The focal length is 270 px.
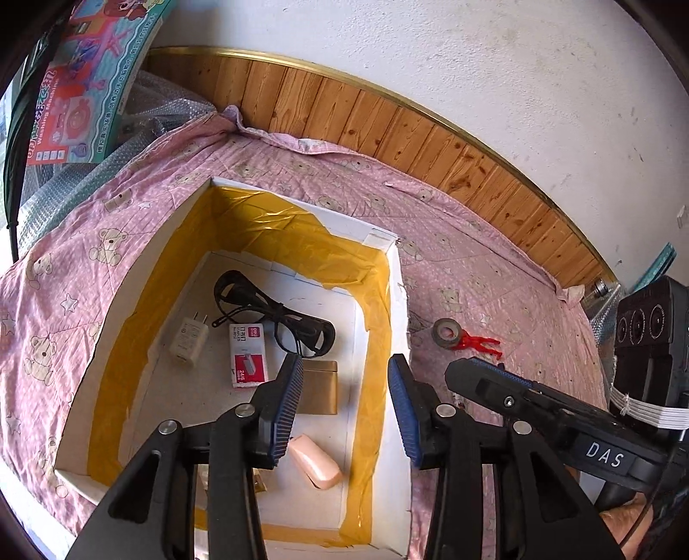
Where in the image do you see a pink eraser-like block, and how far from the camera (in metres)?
(316, 461), 0.197 metres

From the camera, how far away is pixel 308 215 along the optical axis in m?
0.28

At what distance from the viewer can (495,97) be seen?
1.339 ft

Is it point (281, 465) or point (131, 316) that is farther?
point (281, 465)

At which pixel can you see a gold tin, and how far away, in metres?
(321, 390), 0.233 metres

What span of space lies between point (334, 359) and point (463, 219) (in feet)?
1.82

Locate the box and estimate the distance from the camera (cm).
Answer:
(389, 301), 26.0 cm

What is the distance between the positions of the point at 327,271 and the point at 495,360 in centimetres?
33.6

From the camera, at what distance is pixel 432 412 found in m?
0.08

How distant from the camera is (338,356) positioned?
311 mm

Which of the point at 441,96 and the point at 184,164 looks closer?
the point at 184,164

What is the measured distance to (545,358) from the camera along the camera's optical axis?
47.8 centimetres

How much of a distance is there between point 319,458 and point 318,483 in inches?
0.92

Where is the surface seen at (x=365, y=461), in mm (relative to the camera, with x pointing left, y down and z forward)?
(-19, 147, 196)

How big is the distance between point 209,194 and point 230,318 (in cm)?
14.2

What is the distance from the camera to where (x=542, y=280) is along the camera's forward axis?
71.6 centimetres

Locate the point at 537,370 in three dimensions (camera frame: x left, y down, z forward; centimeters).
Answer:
(-41.6, 16.8, 44.2)

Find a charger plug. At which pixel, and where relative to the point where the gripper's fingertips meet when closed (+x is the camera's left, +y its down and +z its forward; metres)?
(187, 340), offset (0.160, 0.014, 0.102)

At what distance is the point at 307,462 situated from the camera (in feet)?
0.65

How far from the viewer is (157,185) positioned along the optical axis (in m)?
0.36

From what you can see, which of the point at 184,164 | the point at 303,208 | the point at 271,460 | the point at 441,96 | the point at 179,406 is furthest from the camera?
the point at 441,96
